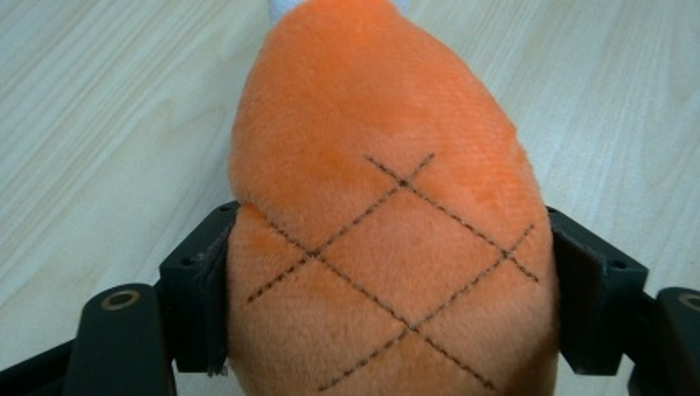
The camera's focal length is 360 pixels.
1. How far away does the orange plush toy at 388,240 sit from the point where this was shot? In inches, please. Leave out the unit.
2.5
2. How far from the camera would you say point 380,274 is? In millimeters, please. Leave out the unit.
63
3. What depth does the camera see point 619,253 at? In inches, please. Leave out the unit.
2.7
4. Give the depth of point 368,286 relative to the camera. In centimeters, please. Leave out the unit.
6.3
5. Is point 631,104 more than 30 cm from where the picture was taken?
Nope.
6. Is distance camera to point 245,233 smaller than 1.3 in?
Nope.
